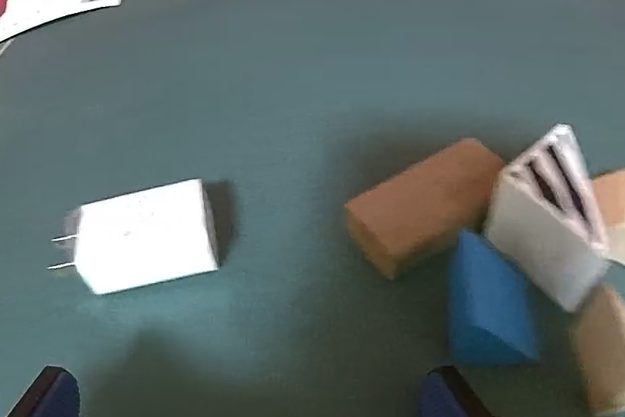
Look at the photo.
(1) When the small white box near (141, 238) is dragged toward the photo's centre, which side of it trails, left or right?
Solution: Left
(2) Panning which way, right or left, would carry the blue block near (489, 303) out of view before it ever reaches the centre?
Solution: Left
